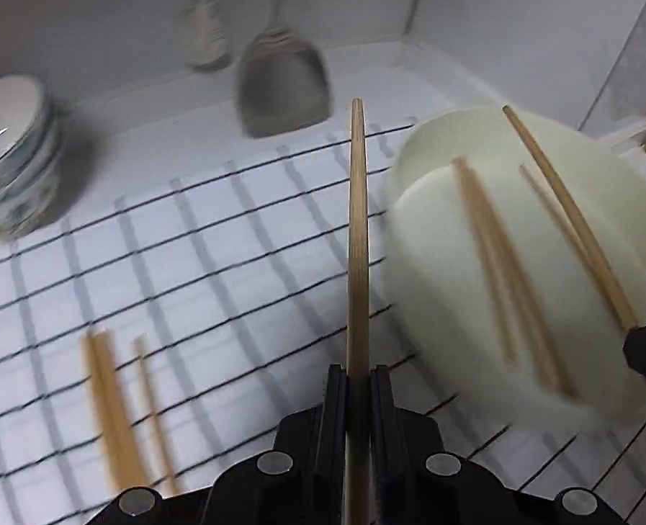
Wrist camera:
Q: For this image, determine the depth of the spot at pixel (445, 74). (Unit: millimeters)
A: 490
Q: Estimate the camera's range to the spot at pixel (465, 495). (Unit: millimeters)
A: 65
Q: Please give distance of the spot at pixel (465, 495) from the spot at pixel (445, 74). (Unit: millimeters)
A: 518
Q: The spot at pixel (359, 289) — depth? (Unit: millimeters)
A: 137
Q: What's the range from the camera to the spot at pixel (482, 115)? (Unit: millimeters)
A: 355
Q: Depth of the spot at pixel (381, 292) from the viewer? (Unit: millimeters)
A: 316
Q: Next, the distance between the spot at pixel (246, 289) and the spot at pixel (359, 289). (Unit: millimeters)
A: 179
Q: Please give distance of the spot at pixel (381, 292) from the spot at pixel (610, 448). (Unit: millimeters)
A: 212
